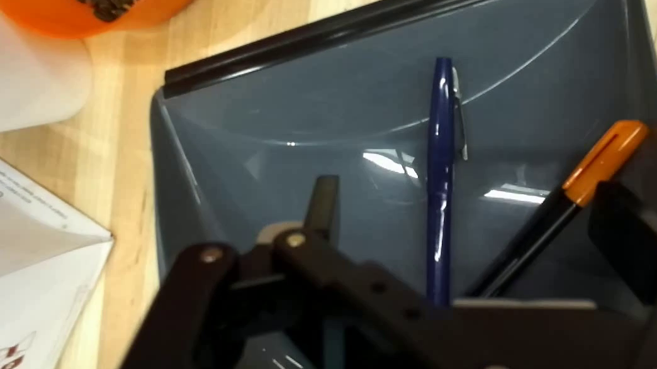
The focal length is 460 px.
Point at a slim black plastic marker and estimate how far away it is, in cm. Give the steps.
Location: (553, 221)
Opposite edges: (546, 200), (569, 222)
Span in pixels = √((569 − 546)² + (222 − 200)²) = 32 px
Real span ≈ 1.3 cm
Depth = focal length × real span ÷ span in pixels = 460 × 1.3 ÷ 32 = 18.7 cm
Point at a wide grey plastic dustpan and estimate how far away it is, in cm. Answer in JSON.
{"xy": [332, 105], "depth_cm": 23.0}
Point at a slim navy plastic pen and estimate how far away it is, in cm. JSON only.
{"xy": [440, 150], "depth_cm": 21.2}
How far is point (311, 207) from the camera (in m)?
0.130
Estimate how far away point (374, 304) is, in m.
0.084
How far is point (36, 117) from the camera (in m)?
0.247
